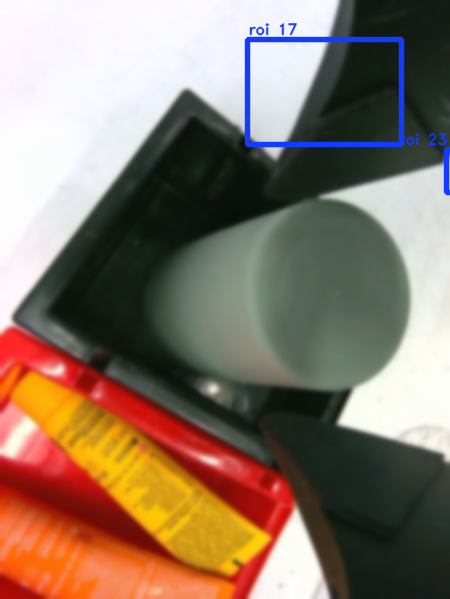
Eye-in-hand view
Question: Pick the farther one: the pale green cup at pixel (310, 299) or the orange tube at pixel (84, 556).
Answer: The orange tube

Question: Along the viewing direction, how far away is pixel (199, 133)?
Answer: Approx. 163 mm

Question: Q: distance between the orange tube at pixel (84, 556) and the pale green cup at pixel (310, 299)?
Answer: Approx. 162 mm

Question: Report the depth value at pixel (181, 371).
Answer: Approx. 212 mm

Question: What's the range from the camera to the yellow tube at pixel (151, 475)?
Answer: Approx. 180 mm

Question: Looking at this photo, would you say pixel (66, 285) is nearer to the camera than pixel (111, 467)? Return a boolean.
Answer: True

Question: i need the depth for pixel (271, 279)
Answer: Approx. 106 mm

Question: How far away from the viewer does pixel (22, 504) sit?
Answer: Approx. 174 mm

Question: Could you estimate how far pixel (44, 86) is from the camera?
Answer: Approx. 210 mm

